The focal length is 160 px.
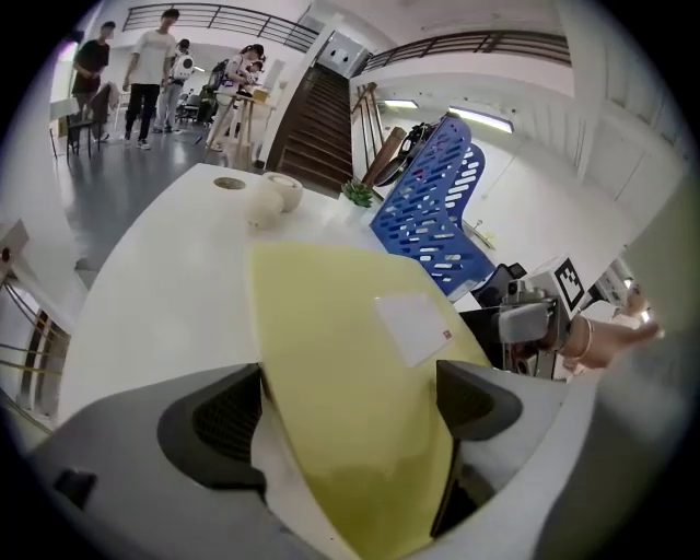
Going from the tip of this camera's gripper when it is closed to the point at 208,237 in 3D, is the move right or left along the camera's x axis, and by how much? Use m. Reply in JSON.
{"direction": "left", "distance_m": 0.169}

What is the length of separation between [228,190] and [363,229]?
0.291 metres

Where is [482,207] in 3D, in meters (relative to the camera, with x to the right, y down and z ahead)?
(2.007, -1.132, 2.008)

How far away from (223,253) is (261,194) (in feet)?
0.366

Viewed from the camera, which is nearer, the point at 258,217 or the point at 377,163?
the point at 258,217

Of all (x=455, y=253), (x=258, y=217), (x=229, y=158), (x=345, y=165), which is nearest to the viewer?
(x=258, y=217)

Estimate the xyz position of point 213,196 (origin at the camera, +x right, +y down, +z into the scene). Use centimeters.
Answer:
(-21.5, -13.3, 19.7)

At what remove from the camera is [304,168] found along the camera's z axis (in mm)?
1992

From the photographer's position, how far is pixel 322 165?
7.262ft

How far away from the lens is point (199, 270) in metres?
0.123

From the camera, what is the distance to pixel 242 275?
14.5 cm

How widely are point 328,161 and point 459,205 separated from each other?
8.933 ft

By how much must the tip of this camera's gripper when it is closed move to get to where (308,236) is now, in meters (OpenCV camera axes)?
(-0.074, -0.123, 0.139)

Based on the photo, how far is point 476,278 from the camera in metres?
0.233

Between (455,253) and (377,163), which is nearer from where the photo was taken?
(455,253)

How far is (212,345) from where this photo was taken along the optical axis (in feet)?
0.310

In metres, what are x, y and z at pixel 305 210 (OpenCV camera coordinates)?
(-0.090, -0.139, 0.304)

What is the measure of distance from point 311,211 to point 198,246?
0.724ft

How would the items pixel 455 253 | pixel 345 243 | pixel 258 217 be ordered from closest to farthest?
pixel 258 217, pixel 455 253, pixel 345 243

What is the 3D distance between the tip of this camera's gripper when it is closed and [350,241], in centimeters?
23.6

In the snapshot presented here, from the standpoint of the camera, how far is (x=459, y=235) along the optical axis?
0.226 metres

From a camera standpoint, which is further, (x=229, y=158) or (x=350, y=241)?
(x=229, y=158)

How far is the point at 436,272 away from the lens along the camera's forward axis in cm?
25.8

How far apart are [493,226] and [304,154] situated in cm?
295.7

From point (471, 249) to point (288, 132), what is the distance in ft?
7.685

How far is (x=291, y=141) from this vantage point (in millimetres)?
1929
